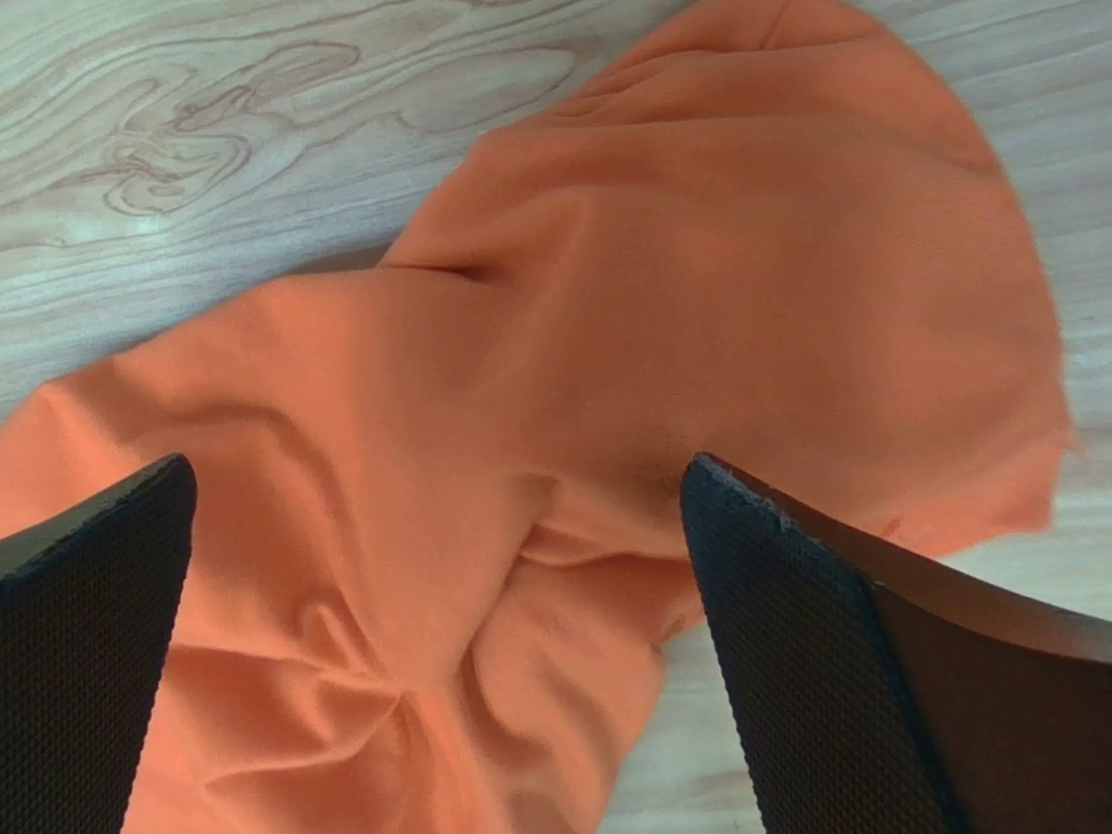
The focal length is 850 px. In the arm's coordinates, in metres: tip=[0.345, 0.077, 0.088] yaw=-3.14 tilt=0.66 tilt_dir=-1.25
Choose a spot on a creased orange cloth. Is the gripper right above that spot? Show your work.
Creased orange cloth: at (710, 266)
Going straight down, the gripper lands at: (489, 394)
Gap right in the picture: about 0.046 m
Gap up in the picture: about 0.028 m
Picture right, in the arm's axes = (cos(yaw), sin(yaw)) = (cos(-3.14), sin(-3.14)) = (-1.000, -0.002)
Picture up, in the arm's axes = (-sin(yaw), cos(yaw)) = (0.002, -1.000)
Move = gap right * picture right + gap up * picture up = 0.046 * (-1.000, -0.002) + 0.028 * (0.002, -1.000) = (-0.046, -0.028) m
Target = tip + move = (0.345, 0.077) + (-0.046, -0.028) = (0.299, 0.049) m
Length of the move = sqrt((-0.046)^2 + (-0.028)^2) = 0.054 m
Lined up (within 0.02 m)? 0.054 >= 0.02, so no
